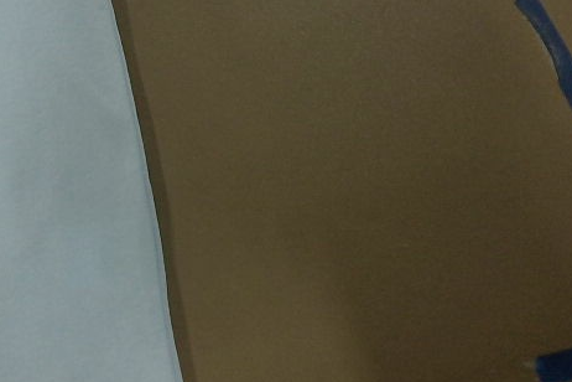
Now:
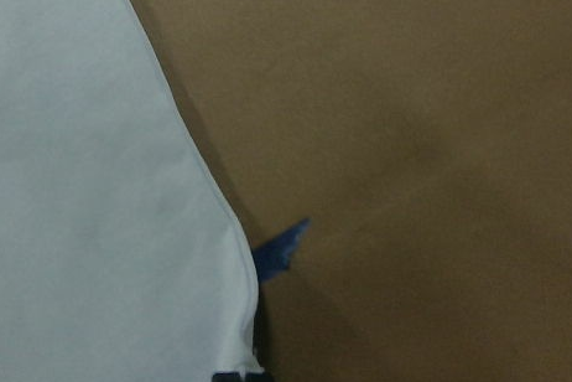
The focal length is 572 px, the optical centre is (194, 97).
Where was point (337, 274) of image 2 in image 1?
out of view
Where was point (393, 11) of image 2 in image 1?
[351, 276]
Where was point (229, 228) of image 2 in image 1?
out of view
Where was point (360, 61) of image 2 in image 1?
[314, 311]
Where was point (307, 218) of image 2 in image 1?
out of view
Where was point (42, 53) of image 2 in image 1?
[76, 214]
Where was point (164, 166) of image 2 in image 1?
[144, 347]
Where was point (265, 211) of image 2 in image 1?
out of view
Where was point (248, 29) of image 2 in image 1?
[235, 249]
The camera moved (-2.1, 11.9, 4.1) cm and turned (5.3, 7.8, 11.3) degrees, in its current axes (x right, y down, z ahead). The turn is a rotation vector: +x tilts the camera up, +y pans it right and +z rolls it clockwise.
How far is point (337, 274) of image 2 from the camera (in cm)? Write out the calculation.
Same point in image 1: out of view, so can't triangulate
Depth by eye ≈ 18.1 cm
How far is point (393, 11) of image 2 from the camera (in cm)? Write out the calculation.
Same point in image 1: (351, 276)
Lens distortion: small
Corrected for the turn = (351, 276) rotated by (-5.3, -7.8, -11.3) degrees = (311, 302)
Parallax in y = 302 - 11 = 291 px
Pixels from centre = 302 - 97 = 205 px
Depth = (focal length * move down - pixels from centre * move ahead) / parallax = (572 * 11.9 - 205 * 4.1) / 291 = (6806.8 - 840.5) / 291 = 5966.3 / 291 = 20.5 cm
